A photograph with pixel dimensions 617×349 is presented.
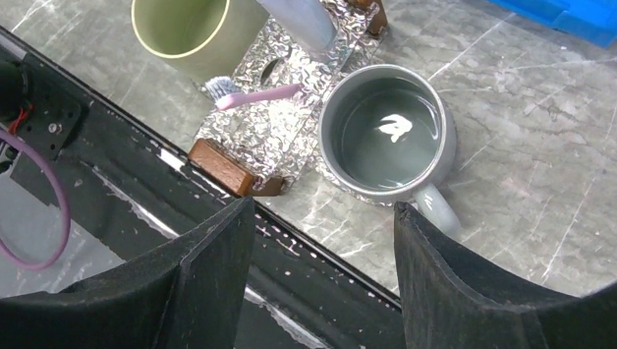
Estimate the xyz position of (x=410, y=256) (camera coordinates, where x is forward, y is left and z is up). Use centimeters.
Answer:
(10.8, -2.6, -2.1)

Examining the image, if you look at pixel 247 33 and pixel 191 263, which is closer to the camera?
pixel 191 263

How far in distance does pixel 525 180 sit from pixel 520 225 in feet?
0.122

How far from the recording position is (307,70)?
1.085 ft

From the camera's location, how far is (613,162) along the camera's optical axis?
1.048 feet

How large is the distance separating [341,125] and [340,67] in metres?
0.044

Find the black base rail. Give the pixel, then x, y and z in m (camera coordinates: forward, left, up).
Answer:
[326, 264], at (0.387, -0.017, -0.081)

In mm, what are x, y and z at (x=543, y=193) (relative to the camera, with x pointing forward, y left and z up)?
(334, -192, -15)

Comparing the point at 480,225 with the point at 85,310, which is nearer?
the point at 85,310

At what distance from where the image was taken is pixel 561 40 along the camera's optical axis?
13.17 inches

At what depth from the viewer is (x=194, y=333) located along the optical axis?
91 millimetres

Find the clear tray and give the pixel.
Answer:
(257,131)

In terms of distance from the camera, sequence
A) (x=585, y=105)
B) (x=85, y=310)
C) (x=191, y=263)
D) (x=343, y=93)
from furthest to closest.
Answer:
(x=585, y=105) > (x=343, y=93) > (x=191, y=263) > (x=85, y=310)

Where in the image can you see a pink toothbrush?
(252, 97)

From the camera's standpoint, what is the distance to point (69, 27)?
493 mm

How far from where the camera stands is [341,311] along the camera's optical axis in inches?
14.94

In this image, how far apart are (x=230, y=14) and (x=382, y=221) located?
213 millimetres

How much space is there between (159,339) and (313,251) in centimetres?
32.1

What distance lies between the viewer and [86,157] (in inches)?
18.54

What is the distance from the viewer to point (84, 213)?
0.464 m
